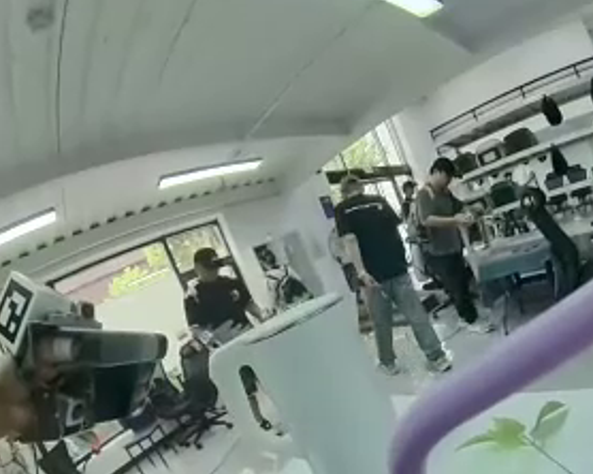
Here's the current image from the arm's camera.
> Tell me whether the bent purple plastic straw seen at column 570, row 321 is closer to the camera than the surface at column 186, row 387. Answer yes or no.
yes
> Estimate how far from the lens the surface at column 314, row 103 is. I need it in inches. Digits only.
153.6
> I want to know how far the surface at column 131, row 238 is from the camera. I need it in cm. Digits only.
497.6
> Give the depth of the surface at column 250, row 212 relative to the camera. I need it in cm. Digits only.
556.4
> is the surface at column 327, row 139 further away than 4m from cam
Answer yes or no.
yes
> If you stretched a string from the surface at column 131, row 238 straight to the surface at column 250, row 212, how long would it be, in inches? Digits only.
71.4
